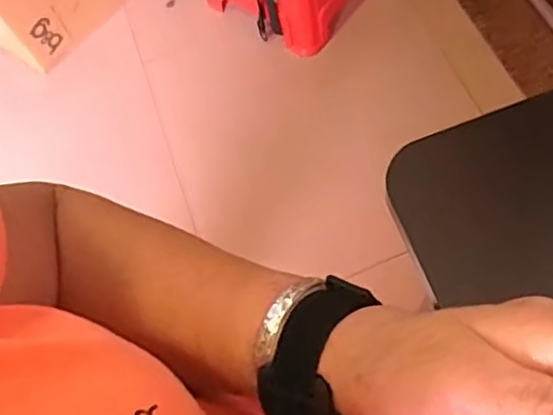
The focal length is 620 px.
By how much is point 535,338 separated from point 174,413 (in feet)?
0.424

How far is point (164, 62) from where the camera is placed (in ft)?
4.797

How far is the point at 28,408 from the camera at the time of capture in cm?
21.0

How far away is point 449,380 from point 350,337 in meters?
0.051

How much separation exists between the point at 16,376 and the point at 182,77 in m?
1.308

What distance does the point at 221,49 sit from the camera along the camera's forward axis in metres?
1.398

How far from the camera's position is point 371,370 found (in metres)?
0.233

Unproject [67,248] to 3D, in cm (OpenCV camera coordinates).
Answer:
(-10.5, 1.8, 33.7)

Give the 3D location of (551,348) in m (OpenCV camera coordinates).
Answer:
(0.092, 0.046, 0.208)

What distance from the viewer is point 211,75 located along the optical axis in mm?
1438

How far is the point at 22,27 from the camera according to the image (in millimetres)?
1277

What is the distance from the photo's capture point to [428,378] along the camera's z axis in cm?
21.3

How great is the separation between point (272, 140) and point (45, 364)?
3.998 ft

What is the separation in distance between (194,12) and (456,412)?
4.415 feet

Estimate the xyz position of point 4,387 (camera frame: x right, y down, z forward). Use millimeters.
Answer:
(-81, 52, 209)

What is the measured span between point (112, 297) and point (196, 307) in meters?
0.045

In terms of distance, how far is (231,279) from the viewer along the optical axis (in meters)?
0.296

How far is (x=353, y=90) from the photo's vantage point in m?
1.300
